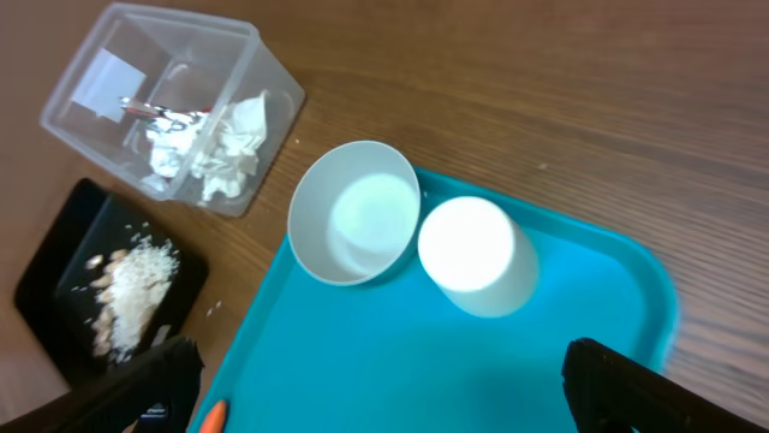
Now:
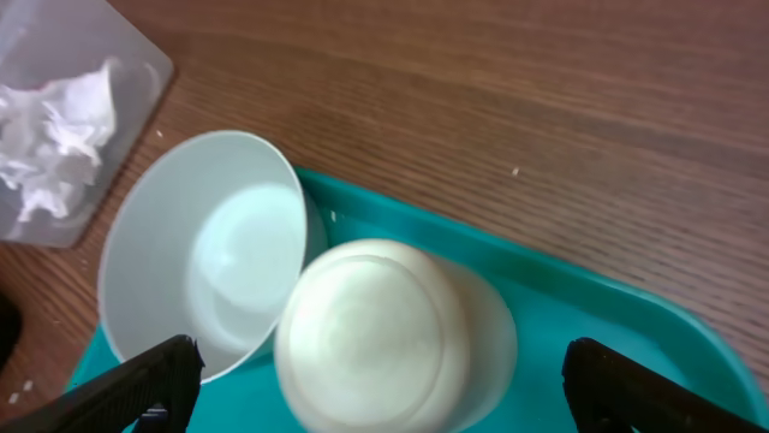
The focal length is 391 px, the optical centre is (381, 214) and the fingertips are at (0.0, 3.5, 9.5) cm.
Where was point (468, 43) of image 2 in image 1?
[514, 83]
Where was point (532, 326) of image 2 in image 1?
[551, 259]
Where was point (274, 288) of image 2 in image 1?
[390, 237]
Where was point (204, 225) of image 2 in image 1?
[339, 200]
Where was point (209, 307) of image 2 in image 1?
[344, 251]
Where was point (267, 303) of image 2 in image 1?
[385, 247]
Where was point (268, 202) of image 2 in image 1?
[383, 185]
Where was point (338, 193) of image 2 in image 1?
[430, 179]
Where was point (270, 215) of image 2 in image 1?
[386, 193]
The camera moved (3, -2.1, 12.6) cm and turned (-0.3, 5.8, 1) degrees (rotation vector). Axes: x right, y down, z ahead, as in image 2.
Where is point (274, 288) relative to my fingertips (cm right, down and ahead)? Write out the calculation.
Match in image 1: (390, 237)
Lens distortion: small
Without the rotation = (390, 237) rotated by (0.3, -5.8, -1) degrees = (351, 235)
Shift in x = 351 − 274 = 77 px
Pixels from centre = 351 − 381 = -30 px
Depth = (focal length × move right − pixels from centre × move ahead) ÷ shift = (391 × 3 − (-30) × 12.6) ÷ 77 = (1173 − (-378)) ÷ 77 = 1551 ÷ 77 = 20.1 cm
Right of the camera = (x − centre x) × depth ÷ focal length = (274 − 381) × 20.1 ÷ 391 = -5.5 cm
Down from the camera = (y − centre y) × depth ÷ focal length = (288 − 214) × 20.1 ÷ 391 = 3.8 cm
Offset = (right, down, depth) − fingertips = (-5.5, 3.8, 20.1) − (0.0, 3.5, 9.5) = (-5.5, 0.3, 10.6) cm
Between the fingers? no
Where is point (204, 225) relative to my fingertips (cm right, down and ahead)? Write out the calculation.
Match in image 1: (339, 200)
Lens distortion: small
Without the rotation = (339, 200) rotated by (0.3, -5.8, -1) degrees = (298, 199)
Shift in x = 298 − 204 = 94 px
Pixels from centre = 298 − 381 = -83 px
Depth = (focal length × move right − pixels from centre × move ahead) ÷ shift = (391 × 3 − (-83) × 12.6) ÷ 94 = (1173 − (-1045.8)) ÷ 94 = 2218.8 ÷ 94 = 23.6 cm
Right of the camera = (x − centre x) × depth ÷ focal length = (204 − 381) × 23.6 ÷ 391 = -10.7 cm
Down from the camera = (y − centre y) × depth ÷ focal length = (225 − 214) × 23.6 ÷ 391 = 0.7 cm
Offset = (right, down, depth) − fingertips = (-10.7, 0.7, 23.6) − (0.0, 3.5, 9.5) = (-10.7, -2.8, 14.1) cm
Between the fingers? no
